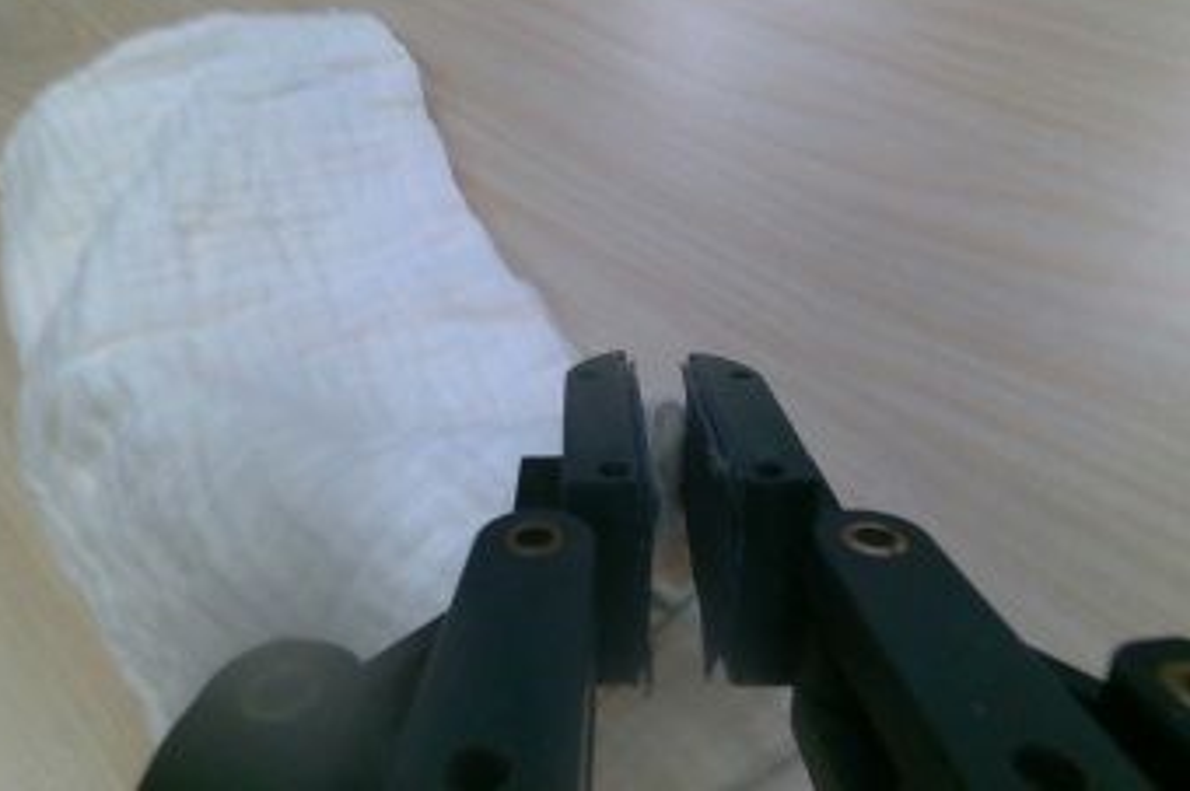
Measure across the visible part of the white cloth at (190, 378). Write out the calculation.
Real size: about 12.9 cm
Opposite edges: (24, 467), (478, 225)
Apparent size = sqrt((478 - 24)^2 + (467 - 225)^2) = 514 px
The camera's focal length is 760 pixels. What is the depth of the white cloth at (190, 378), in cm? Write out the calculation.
Depth = focal length * real size / apparent size = 760 * 12.9 / 514 = 19.1 cm
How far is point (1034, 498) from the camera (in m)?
0.16
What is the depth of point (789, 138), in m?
0.23
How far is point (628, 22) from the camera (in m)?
0.27
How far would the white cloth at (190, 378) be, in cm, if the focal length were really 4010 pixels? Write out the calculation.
Depth = focal length * real size / apparent size = 4010 * 12.9 / 514 = 100.6 cm
